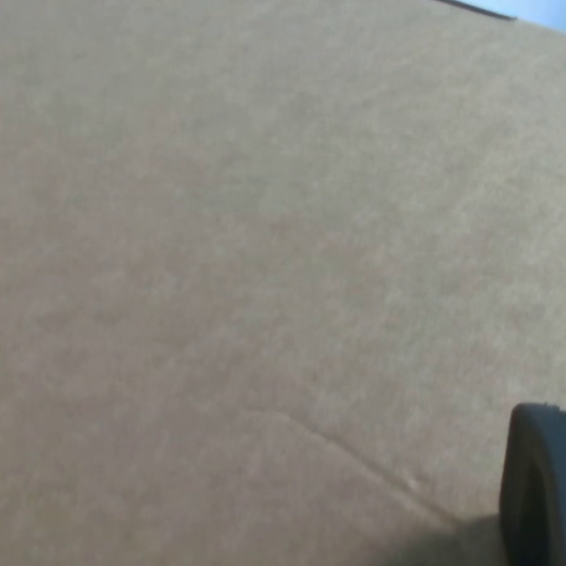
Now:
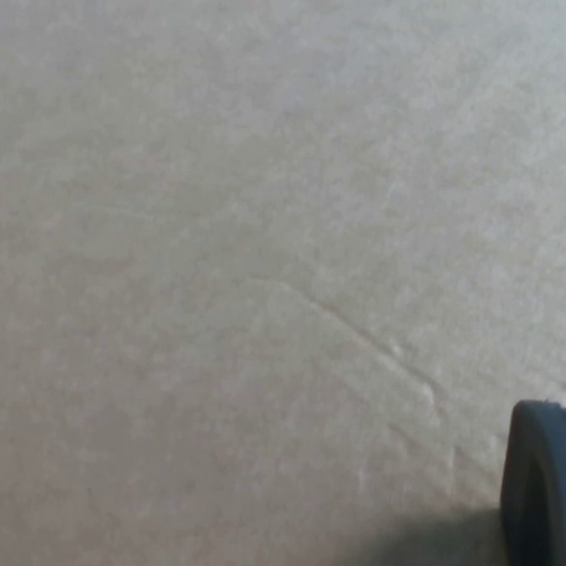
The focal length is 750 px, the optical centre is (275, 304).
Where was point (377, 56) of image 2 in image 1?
[362, 161]
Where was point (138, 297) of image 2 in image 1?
[121, 441]
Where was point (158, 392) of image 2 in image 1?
[147, 555]
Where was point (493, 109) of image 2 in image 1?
[487, 208]
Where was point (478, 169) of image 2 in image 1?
[478, 272]
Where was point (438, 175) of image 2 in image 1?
[437, 281]
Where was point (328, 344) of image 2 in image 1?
[335, 482]
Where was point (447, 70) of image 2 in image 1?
[435, 170]
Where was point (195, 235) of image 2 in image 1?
[182, 365]
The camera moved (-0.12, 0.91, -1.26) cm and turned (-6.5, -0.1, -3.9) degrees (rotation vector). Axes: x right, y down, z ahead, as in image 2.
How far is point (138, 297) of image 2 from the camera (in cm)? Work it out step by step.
Match in image 1: (121, 441)
Lens distortion: small
Corrected for the turn = (121, 441) rotated by (6.5, 0.1, 3.9) degrees = (118, 344)
Parallax in y = 344 - 297 = 47 px
Pixels from centre = 344 - 304 = 40 px
Depth = (focal length * move down - pixels from centre * move ahead) / parallax = (750 * 0.91 - 40 * (-1.26)) / 47 = (682.5 - (-50.4)) / 47 = 732.9 / 47 = 15.6 cm
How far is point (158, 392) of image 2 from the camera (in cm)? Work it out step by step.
Match in image 1: (147, 555)
Lens distortion: small
Corrected for the turn = (147, 555) rotated by (6.5, 0.1, 3.9) degrees = (139, 455)
Parallax in y = 455 - 392 = 63 px
Pixels from centre = 455 - 304 = 151 px
Depth = (focal length * move down - pixels from centre * move ahead) / parallax = (750 * 0.91 - 151 * (-1.26)) / 63 = (682.5 - (-190.26)) / 63 = 872.76 / 63 = 13.9 cm
